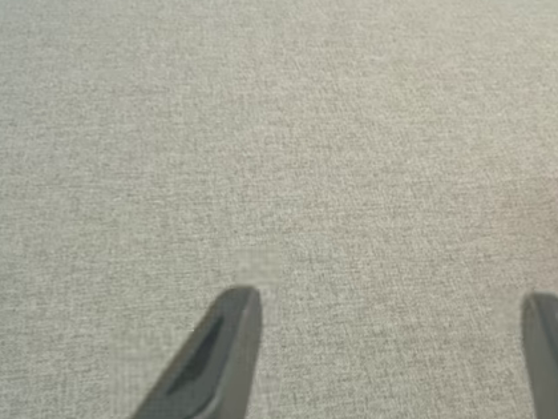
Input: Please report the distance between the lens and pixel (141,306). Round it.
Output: 23 centimetres.
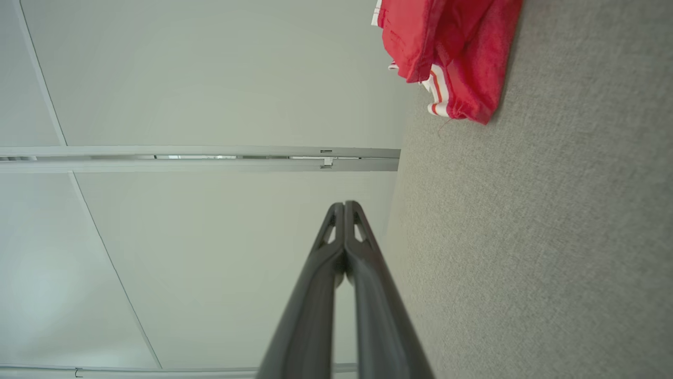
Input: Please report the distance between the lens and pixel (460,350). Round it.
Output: 22 centimetres.
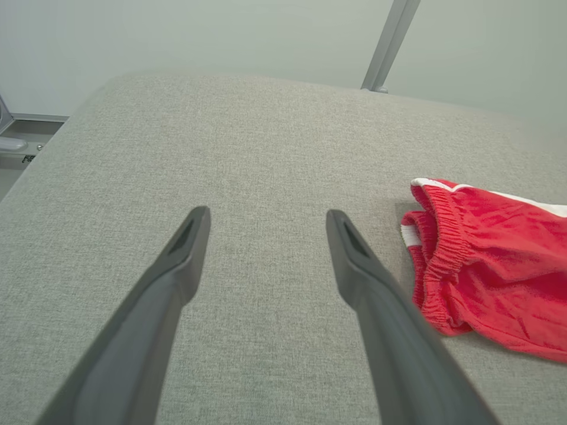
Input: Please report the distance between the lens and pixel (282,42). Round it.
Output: 63 centimetres.
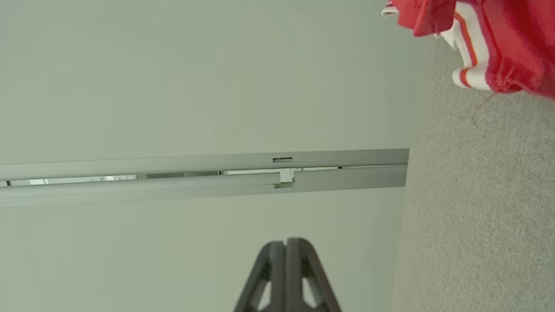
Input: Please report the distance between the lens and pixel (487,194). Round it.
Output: 22 centimetres.
